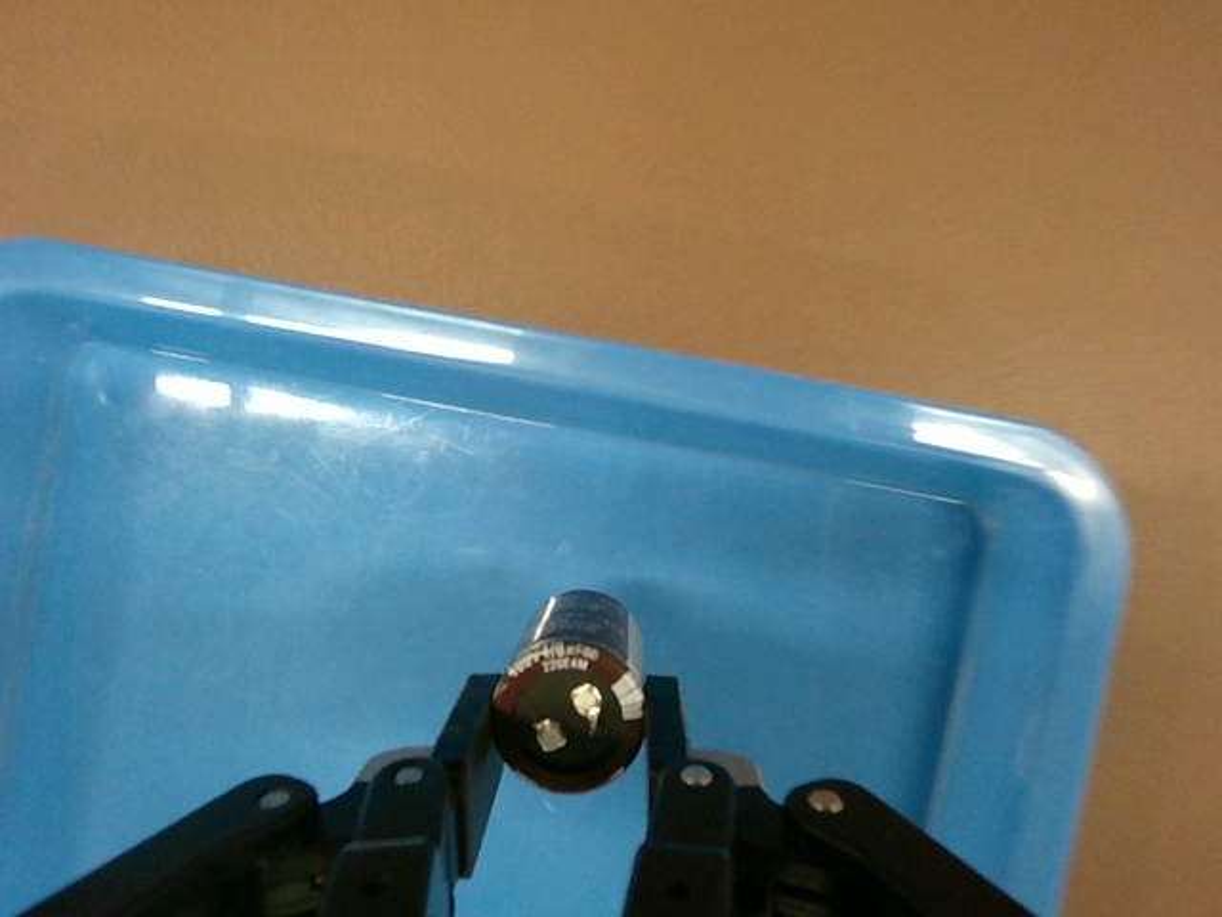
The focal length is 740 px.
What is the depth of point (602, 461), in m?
0.22
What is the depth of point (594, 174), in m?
0.22
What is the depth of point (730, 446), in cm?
21.5
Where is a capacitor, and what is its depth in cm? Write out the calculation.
Pixel: (568, 692)
Edge pixels: (493, 692), (644, 692)
Size in the image = 644 - 493 = 151 px
Physical size ≈ 2.9 cm
Depth = focal length × physical size / size in the image = 740 × 2.9 / 151 = 14.2 cm
